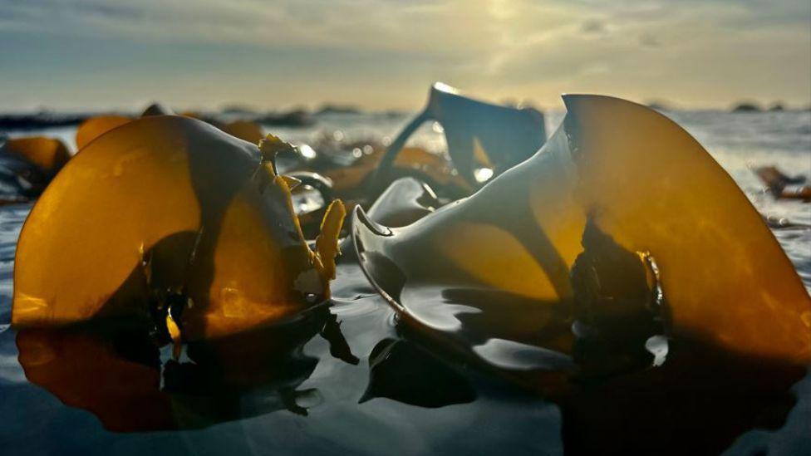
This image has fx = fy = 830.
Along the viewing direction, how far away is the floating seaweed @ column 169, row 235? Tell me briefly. From the lens, the floating seaweed @ column 169, row 235 is about 20.2 inches away.
